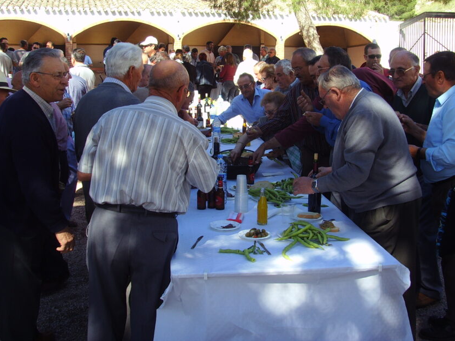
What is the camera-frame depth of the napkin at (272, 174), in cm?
431.4
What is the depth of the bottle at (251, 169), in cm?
399.5
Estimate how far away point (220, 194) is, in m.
3.503
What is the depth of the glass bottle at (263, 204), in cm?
323.2
